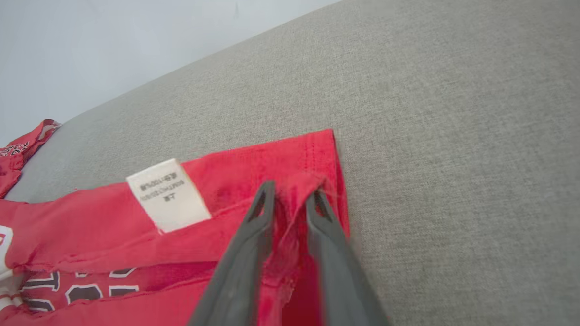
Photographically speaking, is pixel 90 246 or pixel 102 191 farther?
pixel 102 191

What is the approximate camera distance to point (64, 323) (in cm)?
15.8

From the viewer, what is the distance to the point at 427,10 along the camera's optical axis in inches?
8.70

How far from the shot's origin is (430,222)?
0.117 m

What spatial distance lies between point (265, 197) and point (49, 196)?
13.65 inches

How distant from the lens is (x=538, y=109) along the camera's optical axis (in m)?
0.128

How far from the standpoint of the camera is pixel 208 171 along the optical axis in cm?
16.8

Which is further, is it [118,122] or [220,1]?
[220,1]

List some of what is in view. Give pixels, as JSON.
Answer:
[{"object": "white label", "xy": [167, 194]}]

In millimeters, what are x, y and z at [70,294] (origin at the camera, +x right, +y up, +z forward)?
(-170, -101, 176)

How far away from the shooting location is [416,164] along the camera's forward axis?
5.37 inches

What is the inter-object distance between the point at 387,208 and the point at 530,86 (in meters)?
0.115

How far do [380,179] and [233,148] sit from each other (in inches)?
4.74

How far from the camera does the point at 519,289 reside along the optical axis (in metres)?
0.090

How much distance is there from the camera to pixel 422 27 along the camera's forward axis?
20.7 centimetres

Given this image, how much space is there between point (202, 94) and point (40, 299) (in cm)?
24.0

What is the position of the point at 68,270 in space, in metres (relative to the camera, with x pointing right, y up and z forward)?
(-0.175, -0.084, 0.182)

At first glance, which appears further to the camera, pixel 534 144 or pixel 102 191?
pixel 102 191
